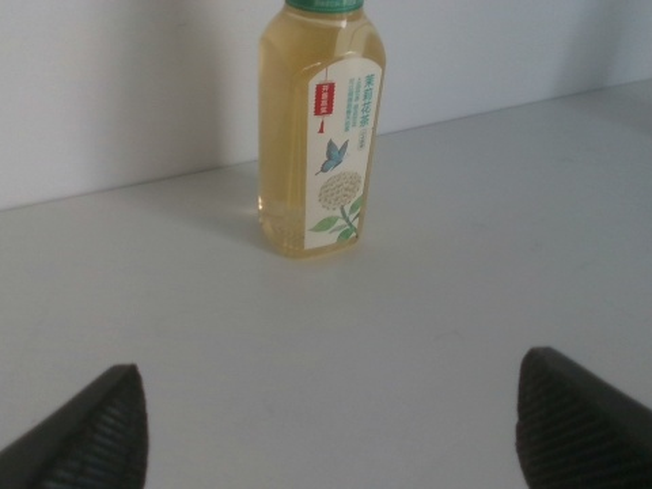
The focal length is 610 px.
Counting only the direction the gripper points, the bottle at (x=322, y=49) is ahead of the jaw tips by 22 centimeters.
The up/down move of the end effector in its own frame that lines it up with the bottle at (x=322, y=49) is 5 centimeters up.
